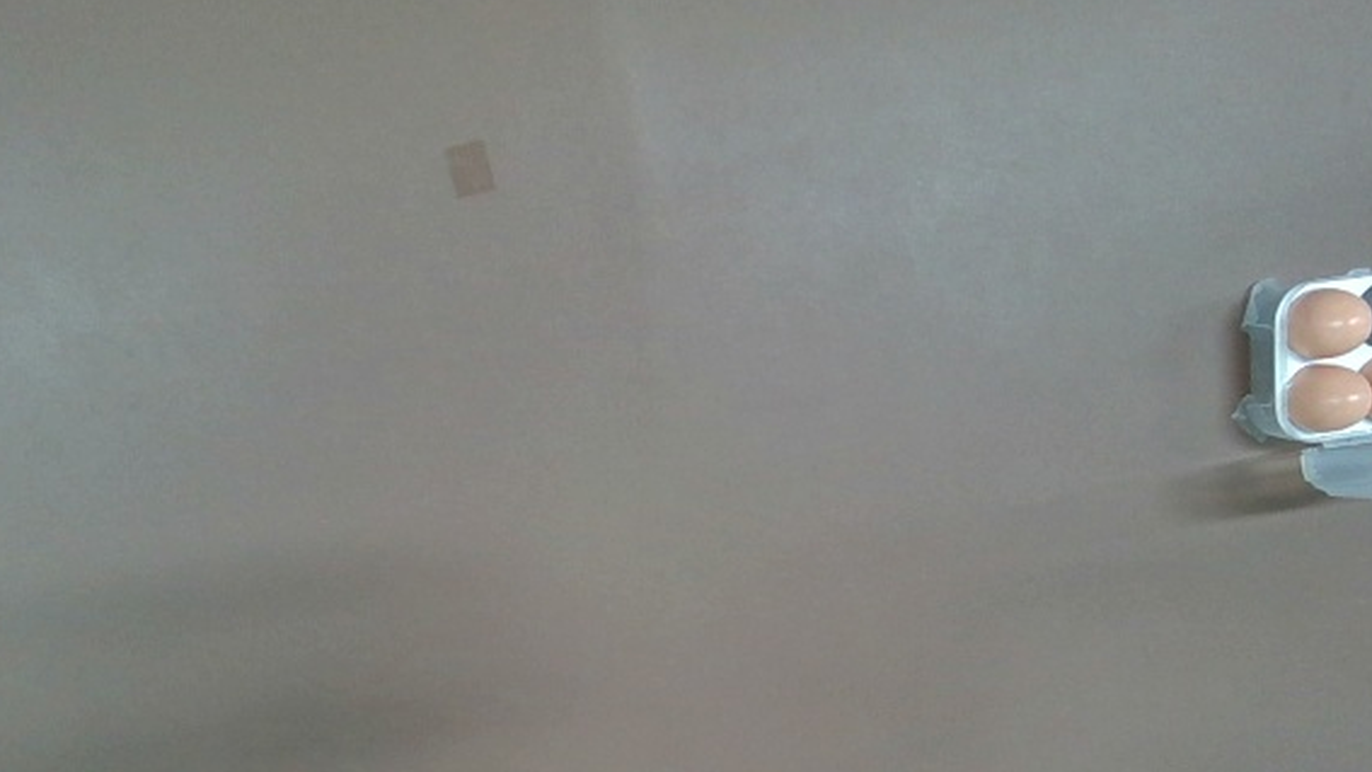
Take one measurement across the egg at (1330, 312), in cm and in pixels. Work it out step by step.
Physical size ≈ 4.0 cm
Opposite edges: (1330, 289), (1330, 356)
Apparent size = 356 - 289 = 67 px
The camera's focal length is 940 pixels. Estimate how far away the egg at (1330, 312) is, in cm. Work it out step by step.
Depth = focal length × physical size / apparent size = 940 × 4.0 / 67 = 56.1 cm
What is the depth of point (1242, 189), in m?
0.584
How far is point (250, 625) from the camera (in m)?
0.597
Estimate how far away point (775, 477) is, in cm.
60.0
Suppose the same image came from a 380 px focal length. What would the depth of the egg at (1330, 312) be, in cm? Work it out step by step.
Depth = focal length × physical size / apparent size = 380 × 4.0 / 67 = 22.7 cm
